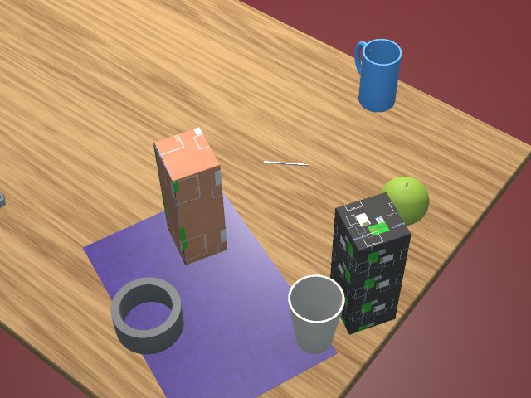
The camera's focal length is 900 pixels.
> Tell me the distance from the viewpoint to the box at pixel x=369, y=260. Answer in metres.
1.16 m.
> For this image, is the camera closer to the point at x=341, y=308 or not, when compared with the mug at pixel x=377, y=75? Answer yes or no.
Yes.
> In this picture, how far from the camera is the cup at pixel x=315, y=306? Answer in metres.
1.28 m.
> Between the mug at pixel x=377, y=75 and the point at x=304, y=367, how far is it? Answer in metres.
0.52 m.
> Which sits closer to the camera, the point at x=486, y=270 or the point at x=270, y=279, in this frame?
The point at x=270, y=279.
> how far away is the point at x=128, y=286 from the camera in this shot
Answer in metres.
1.30 m.
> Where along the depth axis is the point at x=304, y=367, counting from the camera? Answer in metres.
1.27 m.
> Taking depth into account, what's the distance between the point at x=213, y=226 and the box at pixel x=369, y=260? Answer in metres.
0.28 m.
